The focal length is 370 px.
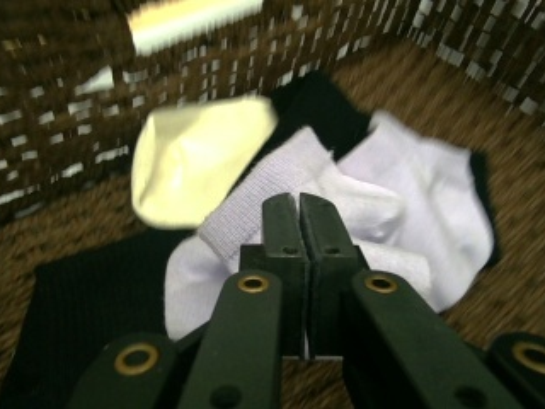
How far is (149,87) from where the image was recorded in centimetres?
18.2

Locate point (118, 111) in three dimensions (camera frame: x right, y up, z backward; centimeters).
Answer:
(-7.6, 4.6, -17.9)

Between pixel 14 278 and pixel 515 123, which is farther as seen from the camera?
pixel 515 123

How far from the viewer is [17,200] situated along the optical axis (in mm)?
186

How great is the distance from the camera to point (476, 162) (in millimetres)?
212

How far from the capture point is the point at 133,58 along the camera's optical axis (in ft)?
0.555

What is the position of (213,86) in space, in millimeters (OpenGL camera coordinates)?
(-34, 68, -211)

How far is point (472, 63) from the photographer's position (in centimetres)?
27.5

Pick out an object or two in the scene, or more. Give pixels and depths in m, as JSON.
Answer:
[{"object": "black sock", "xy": [82, 307], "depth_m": 0.157}, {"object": "white sock", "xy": [411, 201], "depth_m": 0.168}, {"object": "cream sock", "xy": [195, 157], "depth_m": 0.202}]

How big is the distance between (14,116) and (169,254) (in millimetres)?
89

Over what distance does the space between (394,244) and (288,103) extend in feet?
0.355

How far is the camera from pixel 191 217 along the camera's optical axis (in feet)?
0.603

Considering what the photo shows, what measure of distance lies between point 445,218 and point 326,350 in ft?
0.422

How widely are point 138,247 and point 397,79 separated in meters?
0.217

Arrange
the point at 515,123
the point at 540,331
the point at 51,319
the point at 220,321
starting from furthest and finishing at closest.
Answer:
the point at 515,123, the point at 540,331, the point at 51,319, the point at 220,321

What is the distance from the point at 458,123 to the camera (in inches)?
10.06

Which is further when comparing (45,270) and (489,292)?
(489,292)

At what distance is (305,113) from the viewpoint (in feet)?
0.607
